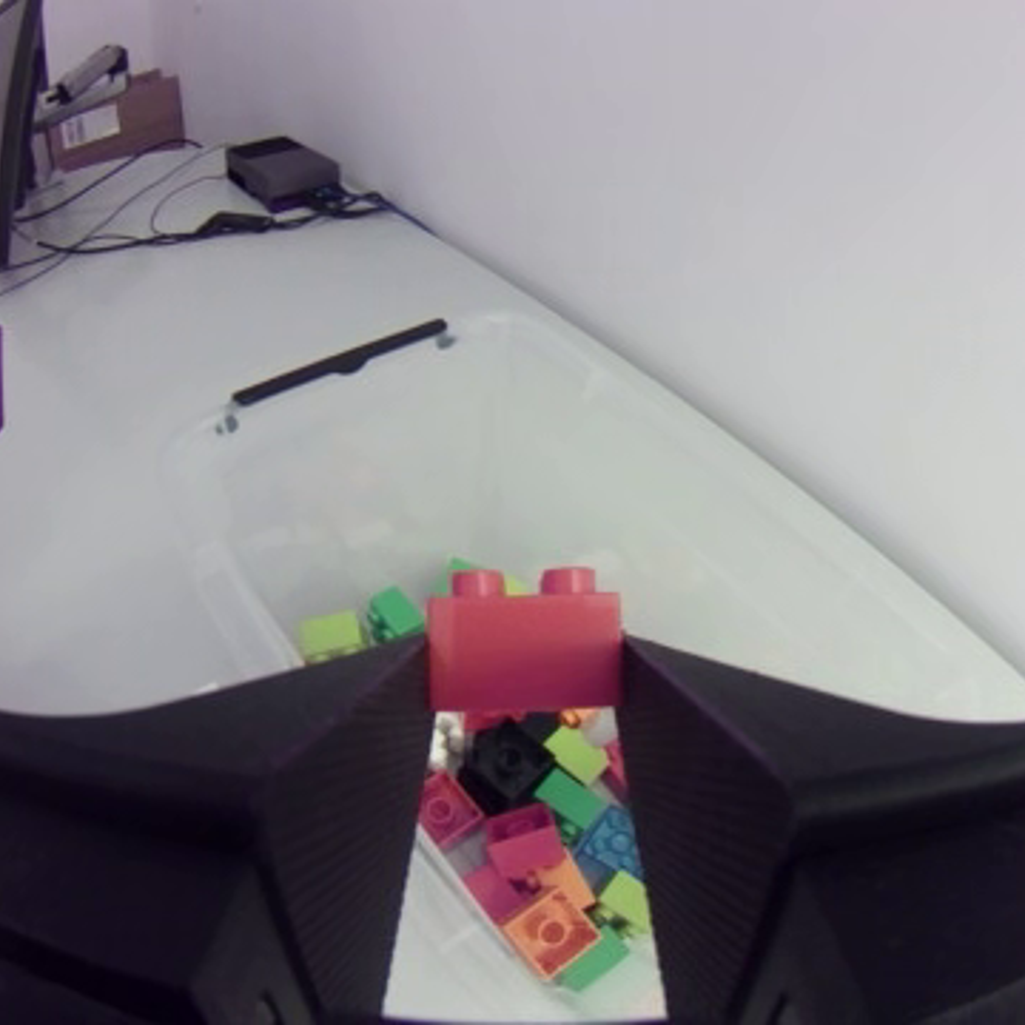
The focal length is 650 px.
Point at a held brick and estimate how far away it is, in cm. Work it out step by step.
Location: (525, 633)
Opposite edges: (522, 594), (526, 714)
Apparent size = √((526 - 522)² + (714 - 594)²) = 120 px
True size ≈ 2.0 cm
Depth = focal length · true size / apparent size = 650 · 2.0 / 120 = 10.8 cm
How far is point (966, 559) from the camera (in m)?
0.423
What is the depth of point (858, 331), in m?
0.432
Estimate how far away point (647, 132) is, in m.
0.495
